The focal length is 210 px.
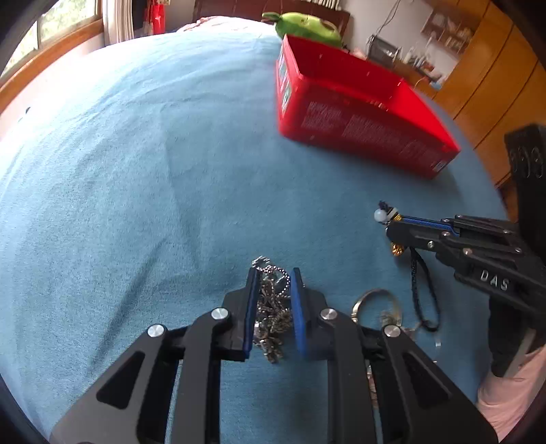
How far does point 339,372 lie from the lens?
50 mm

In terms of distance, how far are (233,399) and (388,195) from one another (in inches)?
8.93

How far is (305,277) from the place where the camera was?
14.0 centimetres

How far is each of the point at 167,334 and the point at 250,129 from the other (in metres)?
0.191

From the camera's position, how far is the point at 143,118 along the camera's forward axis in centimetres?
17.6

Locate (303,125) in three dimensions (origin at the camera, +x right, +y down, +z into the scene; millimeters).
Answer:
(28, -96, 185)

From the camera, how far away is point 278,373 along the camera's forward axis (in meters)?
0.108

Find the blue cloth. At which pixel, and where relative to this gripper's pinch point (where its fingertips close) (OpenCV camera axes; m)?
(136,170), offset (-0.115, -0.080, 0.015)

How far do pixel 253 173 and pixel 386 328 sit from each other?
0.478 ft

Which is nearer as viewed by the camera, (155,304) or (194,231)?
(155,304)

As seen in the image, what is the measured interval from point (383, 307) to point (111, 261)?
8.11 inches

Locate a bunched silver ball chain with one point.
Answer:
[271,300]

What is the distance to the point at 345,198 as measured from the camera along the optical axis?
0.591 feet

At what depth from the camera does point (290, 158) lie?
0.617ft

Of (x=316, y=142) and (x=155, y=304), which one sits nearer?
(x=155, y=304)

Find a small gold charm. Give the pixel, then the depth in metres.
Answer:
(396, 250), 0.153 metres

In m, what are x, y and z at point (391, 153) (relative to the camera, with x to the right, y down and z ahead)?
(0.137, -0.084, 0.208)

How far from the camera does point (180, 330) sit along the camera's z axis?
7.2 cm

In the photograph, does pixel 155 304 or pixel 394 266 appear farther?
pixel 394 266

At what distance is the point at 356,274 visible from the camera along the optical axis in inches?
5.90
